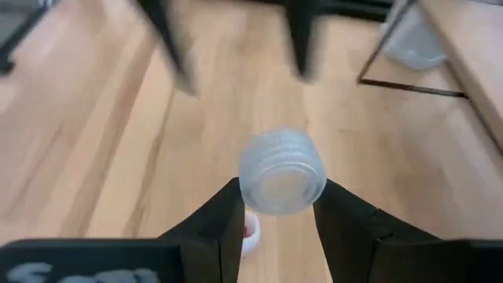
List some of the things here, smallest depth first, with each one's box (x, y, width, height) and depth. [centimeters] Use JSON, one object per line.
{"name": "clear plastic container", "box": [239, 130, 88, 85], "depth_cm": 8.6}
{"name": "clear plastic container", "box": [382, 0, 64, 71], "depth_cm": 43.9}

